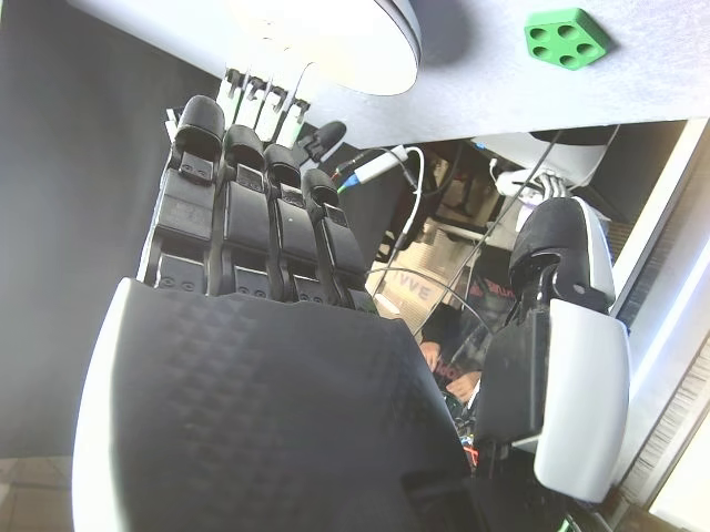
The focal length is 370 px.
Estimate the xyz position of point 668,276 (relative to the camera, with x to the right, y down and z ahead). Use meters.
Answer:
(0.357, -0.019, 0.427)

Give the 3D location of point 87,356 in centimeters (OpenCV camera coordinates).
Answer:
(-65.2, 14.9, 84.3)

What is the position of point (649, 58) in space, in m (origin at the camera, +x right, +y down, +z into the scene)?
(0.178, -0.148, 0.223)

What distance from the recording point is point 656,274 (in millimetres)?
438

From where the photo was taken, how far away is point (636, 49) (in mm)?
220

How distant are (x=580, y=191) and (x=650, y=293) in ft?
2.169

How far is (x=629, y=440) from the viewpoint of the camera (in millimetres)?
415

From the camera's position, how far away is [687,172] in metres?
0.451

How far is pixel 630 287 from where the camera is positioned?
456mm

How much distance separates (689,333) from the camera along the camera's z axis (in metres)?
0.397

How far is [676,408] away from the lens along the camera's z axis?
387 millimetres

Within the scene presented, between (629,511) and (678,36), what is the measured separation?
44.4 centimetres

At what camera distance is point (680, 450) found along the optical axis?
374 millimetres

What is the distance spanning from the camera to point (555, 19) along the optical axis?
0.706ft
